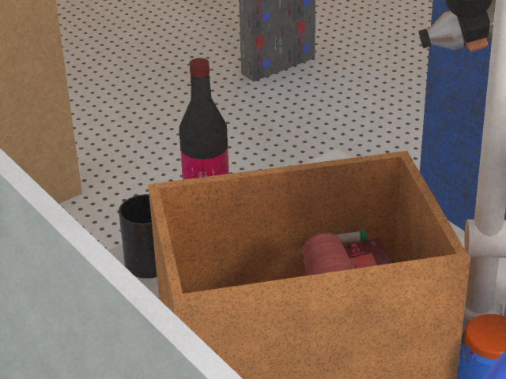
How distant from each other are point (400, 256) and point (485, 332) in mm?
235

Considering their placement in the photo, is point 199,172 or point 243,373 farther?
point 199,172

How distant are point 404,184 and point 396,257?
145 mm

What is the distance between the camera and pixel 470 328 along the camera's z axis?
4.837ft

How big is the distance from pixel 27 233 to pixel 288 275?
705mm

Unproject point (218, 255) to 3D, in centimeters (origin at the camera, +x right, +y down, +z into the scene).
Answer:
(-5.1, 9.8, 163.0)

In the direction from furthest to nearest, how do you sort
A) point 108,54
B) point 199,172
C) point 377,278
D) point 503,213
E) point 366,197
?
1. point 108,54
2. point 199,172
3. point 366,197
4. point 503,213
5. point 377,278

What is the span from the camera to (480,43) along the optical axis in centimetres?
170.8

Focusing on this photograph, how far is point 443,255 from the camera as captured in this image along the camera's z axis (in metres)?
1.458

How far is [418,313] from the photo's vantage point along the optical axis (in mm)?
1433

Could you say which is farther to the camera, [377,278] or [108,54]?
[108,54]

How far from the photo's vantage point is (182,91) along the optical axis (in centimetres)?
356.0

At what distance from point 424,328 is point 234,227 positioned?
32.4 centimetres

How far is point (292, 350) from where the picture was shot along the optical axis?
1426mm

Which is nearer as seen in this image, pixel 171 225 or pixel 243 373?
pixel 243 373

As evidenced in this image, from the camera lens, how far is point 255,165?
3.194m

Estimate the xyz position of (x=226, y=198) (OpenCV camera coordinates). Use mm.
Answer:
(-38, 13, 1574)

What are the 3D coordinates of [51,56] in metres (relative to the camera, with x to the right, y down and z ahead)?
(-0.516, -0.341, 2.821)

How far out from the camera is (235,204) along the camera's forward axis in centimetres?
158.3

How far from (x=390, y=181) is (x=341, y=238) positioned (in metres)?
0.114

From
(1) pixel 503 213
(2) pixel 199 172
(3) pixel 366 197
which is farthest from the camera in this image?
(2) pixel 199 172

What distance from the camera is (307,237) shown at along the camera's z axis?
5.393 feet

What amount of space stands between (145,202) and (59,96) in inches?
48.63
